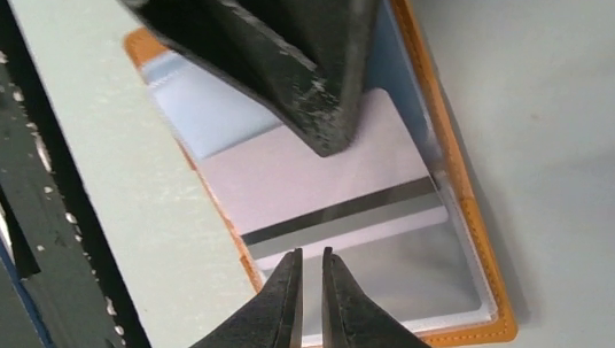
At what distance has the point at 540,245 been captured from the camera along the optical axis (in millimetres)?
173

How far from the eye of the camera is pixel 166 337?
0.257m

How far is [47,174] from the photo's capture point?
0.803 feet

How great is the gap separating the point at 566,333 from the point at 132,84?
20.0 cm

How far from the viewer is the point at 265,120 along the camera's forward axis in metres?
0.185

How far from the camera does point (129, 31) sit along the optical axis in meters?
0.204

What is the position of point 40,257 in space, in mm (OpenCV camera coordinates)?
(-145, 46, 268)

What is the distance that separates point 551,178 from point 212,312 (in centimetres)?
16.3

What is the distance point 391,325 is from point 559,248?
11.0 centimetres

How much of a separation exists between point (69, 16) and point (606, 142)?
21.1 centimetres

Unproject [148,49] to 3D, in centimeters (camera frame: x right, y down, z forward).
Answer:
(-6.3, -4.9, 20.0)

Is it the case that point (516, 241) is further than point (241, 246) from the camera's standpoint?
No

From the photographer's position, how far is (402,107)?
0.168m

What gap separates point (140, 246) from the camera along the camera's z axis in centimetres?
24.2

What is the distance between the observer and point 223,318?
0.239m

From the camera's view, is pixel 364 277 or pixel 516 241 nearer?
pixel 516 241

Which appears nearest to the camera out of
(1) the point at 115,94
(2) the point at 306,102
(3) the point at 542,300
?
(2) the point at 306,102

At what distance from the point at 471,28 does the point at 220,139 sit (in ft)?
0.325

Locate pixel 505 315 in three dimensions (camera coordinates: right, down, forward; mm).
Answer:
(75, 54, 183)

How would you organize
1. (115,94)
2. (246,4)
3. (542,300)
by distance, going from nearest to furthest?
1. (246,4)
2. (542,300)
3. (115,94)

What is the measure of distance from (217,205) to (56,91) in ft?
0.303

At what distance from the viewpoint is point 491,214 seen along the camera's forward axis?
0.176 meters

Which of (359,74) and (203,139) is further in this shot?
(203,139)
